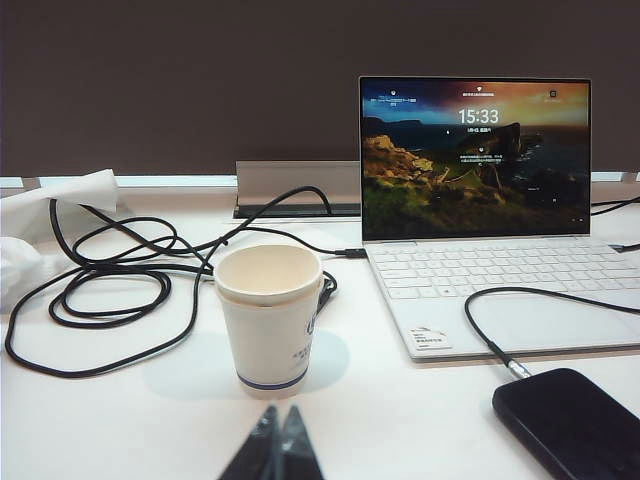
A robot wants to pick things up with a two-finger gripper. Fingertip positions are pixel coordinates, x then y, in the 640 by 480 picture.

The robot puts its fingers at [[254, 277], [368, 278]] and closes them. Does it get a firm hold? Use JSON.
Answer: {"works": false, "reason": "finger_hits_object"}

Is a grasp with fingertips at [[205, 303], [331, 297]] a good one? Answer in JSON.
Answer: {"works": true}

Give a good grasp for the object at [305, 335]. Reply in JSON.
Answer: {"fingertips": [[203, 306], [333, 299]]}

